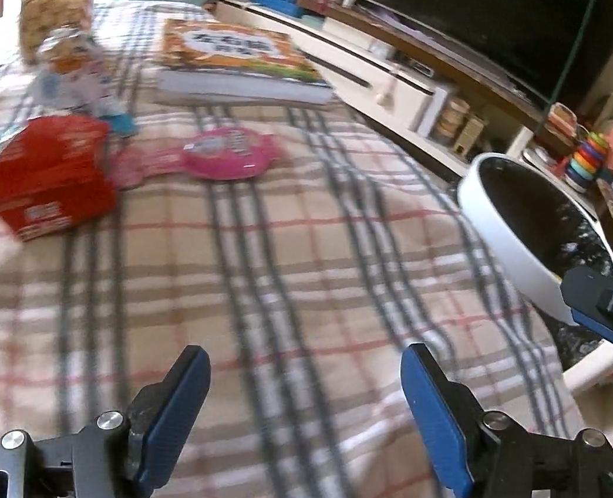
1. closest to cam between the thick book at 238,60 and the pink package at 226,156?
pink package
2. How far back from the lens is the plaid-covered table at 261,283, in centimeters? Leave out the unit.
17.8
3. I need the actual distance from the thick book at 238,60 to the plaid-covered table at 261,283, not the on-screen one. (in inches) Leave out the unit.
9.4
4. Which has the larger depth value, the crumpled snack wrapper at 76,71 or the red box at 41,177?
crumpled snack wrapper
